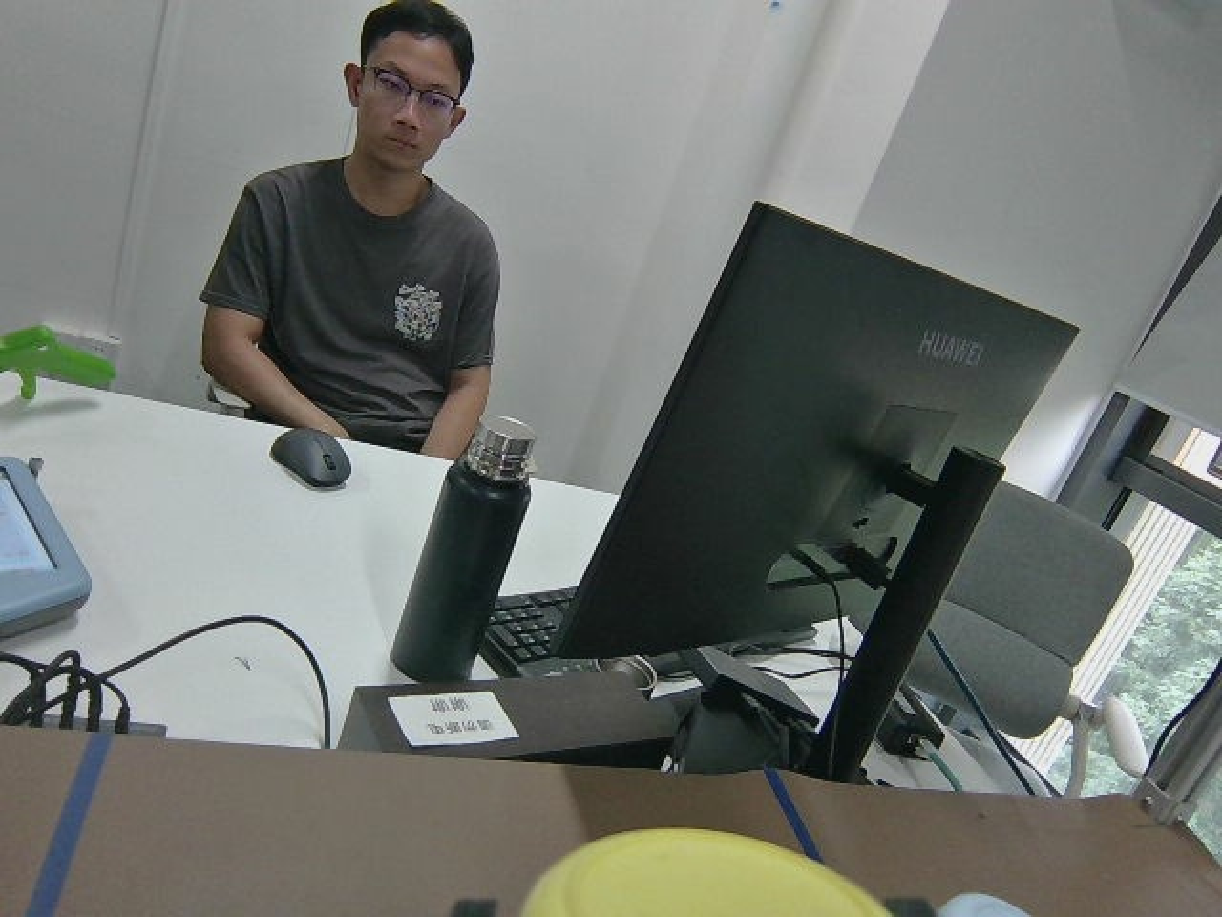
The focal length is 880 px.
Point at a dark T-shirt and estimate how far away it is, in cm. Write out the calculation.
Pixel: (363, 308)
Endpoints: (249, 186), (462, 366)
Size in pixels = √((462 - 249)² + (366 - 186)²) = 279 px
Physical size ≈ 45.4 cm
Distance from the camera = focal length × physical size / size in pixels = 880 × 45.4 / 279 = 143.2 cm
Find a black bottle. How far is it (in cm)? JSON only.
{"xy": [461, 564], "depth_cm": 69.3}
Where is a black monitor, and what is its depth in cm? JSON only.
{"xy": [802, 461], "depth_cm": 62.0}
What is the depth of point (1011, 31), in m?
1.753
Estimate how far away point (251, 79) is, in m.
1.996
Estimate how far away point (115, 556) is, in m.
0.744
